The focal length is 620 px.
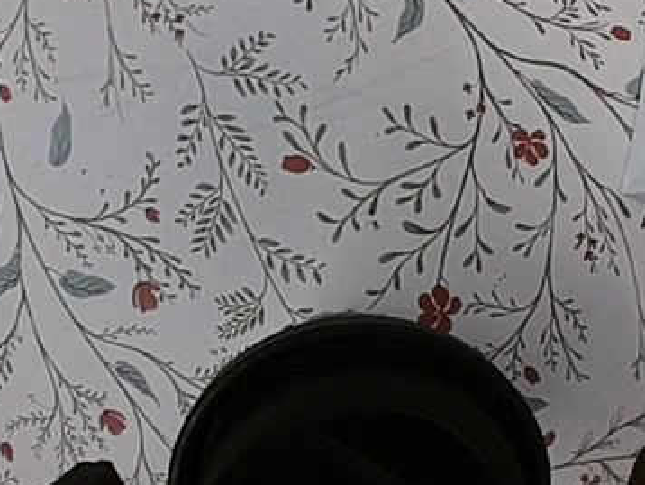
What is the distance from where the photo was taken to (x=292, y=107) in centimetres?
23.6

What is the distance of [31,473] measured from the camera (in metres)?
0.24

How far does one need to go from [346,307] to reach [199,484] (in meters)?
0.12

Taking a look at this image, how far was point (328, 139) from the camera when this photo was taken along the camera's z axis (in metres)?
0.24

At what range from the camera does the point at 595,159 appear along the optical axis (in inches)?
9.31

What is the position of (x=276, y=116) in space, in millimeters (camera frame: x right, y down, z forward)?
(-18, -49, 236)

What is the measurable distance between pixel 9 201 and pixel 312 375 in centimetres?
17.9

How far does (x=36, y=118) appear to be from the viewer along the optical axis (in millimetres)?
236

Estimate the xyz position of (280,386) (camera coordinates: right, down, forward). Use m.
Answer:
(-0.009, 0.029, 0.123)

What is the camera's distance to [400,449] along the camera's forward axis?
0.12m

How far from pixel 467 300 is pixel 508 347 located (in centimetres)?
2.7

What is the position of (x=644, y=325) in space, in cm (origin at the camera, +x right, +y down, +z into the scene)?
(13.8, 3.8, 24.0)

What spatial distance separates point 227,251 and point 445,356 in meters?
0.13

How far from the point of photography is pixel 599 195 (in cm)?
23.7

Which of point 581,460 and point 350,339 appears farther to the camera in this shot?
point 581,460

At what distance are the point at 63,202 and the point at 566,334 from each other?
21.3 centimetres

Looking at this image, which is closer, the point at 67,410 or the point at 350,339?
the point at 350,339

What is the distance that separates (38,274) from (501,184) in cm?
19.3

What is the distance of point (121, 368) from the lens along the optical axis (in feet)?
0.79

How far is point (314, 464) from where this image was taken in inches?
4.65

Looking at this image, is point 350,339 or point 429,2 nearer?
point 350,339
